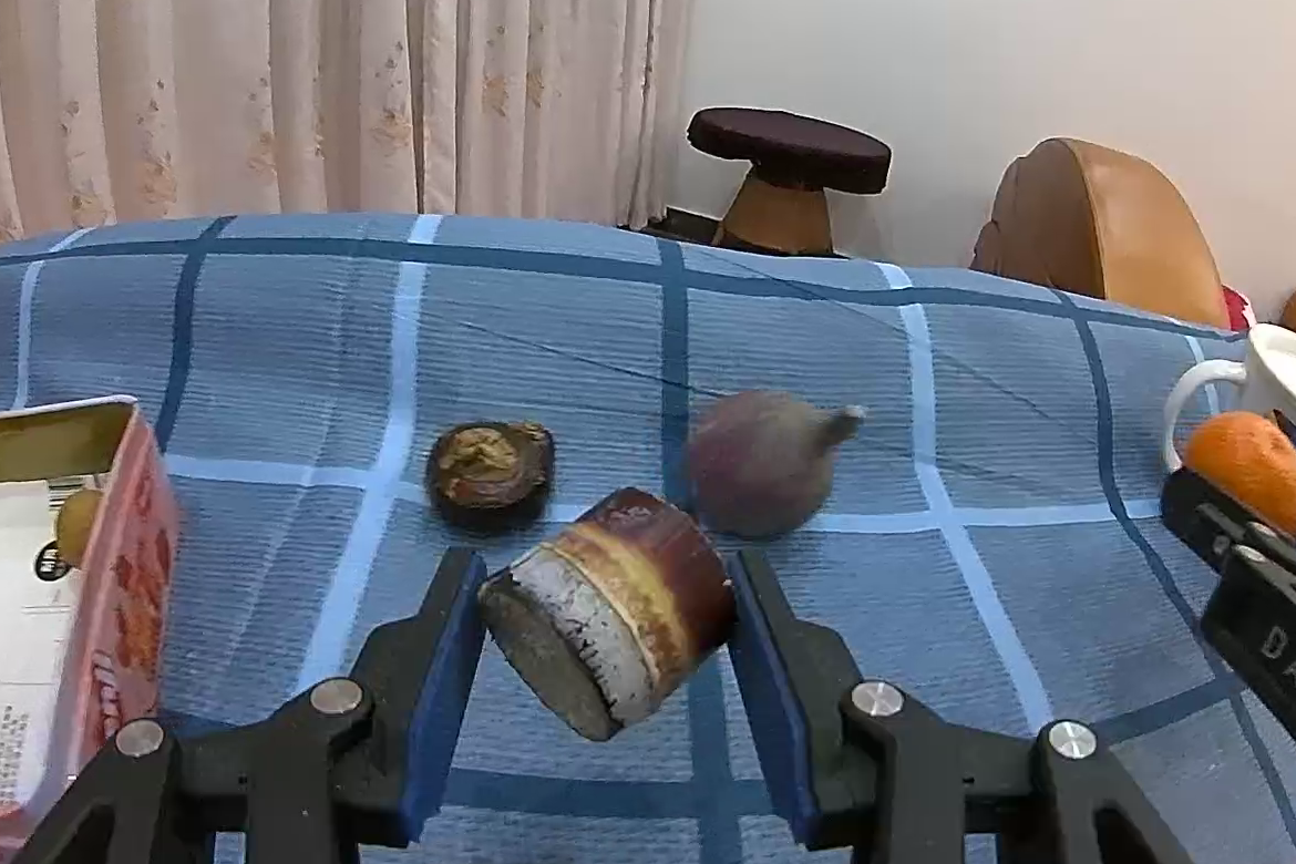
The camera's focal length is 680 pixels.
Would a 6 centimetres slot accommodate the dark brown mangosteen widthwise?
yes

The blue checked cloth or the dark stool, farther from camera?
the dark stool

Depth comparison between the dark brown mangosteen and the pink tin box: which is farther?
the dark brown mangosteen

